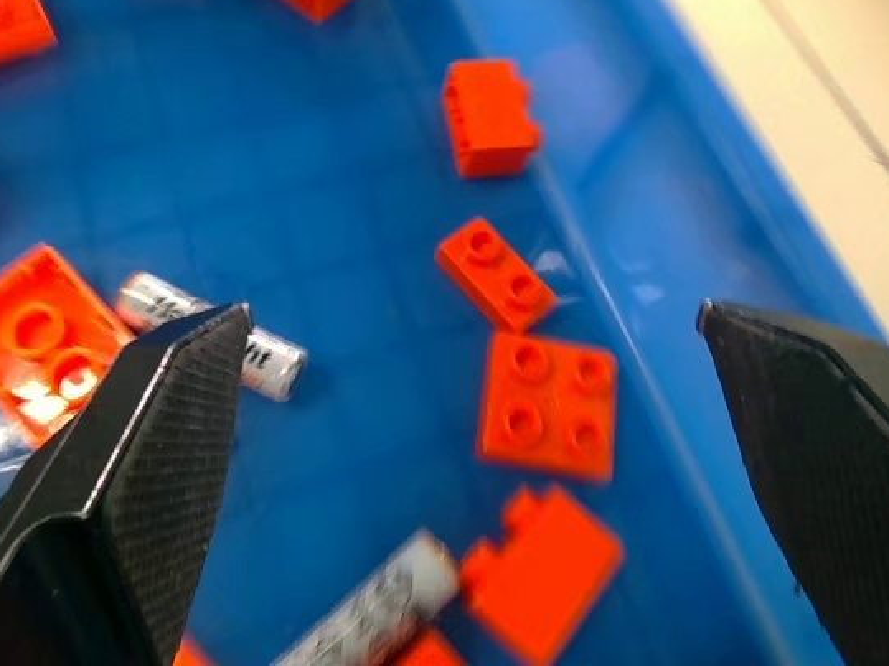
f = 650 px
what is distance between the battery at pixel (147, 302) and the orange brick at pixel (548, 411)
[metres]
0.10 metres

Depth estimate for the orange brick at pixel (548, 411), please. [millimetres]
157 millimetres

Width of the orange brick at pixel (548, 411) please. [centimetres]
3 centimetres

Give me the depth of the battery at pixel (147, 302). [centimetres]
16 centimetres

